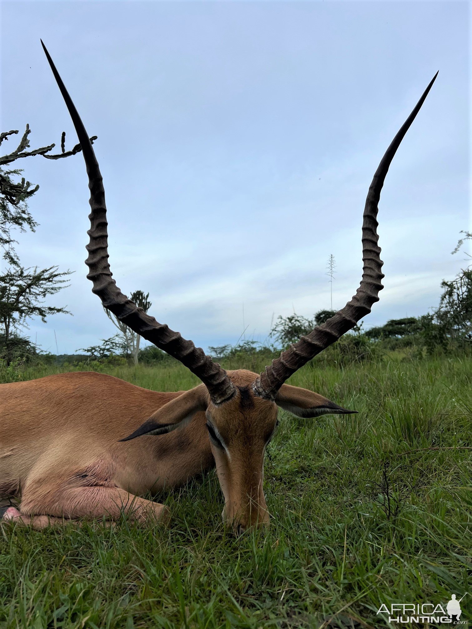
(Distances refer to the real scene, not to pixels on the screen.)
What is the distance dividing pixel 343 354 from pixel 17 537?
26.7ft

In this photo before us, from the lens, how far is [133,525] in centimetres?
279

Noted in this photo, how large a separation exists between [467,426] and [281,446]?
79.6 inches

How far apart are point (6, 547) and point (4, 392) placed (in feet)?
6.87

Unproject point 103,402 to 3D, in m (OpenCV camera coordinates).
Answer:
(-1.28, 0.85, 4.02)

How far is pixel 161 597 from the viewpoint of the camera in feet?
6.52

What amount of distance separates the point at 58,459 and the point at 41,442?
1.14 feet

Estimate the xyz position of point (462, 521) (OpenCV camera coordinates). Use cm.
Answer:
(146, 133, 267)

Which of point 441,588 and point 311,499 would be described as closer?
point 441,588

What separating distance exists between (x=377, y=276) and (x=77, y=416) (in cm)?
295

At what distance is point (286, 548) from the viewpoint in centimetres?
241

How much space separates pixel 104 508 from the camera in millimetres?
2990

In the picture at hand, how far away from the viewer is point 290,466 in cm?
411

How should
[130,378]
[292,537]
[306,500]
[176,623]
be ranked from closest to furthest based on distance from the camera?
[176,623], [292,537], [306,500], [130,378]

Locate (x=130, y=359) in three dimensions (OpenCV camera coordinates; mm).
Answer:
(-5223, 2238, 20453)

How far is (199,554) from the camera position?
2.38 m

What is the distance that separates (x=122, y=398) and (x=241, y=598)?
7.97ft

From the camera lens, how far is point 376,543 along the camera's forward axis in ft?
8.32

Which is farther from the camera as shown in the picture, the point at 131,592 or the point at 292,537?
the point at 292,537

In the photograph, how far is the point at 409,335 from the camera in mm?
12430

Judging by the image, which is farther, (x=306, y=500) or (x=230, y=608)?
(x=306, y=500)

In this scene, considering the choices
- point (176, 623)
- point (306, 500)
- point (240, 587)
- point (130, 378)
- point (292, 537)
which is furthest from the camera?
point (130, 378)

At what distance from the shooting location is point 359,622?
1854 mm
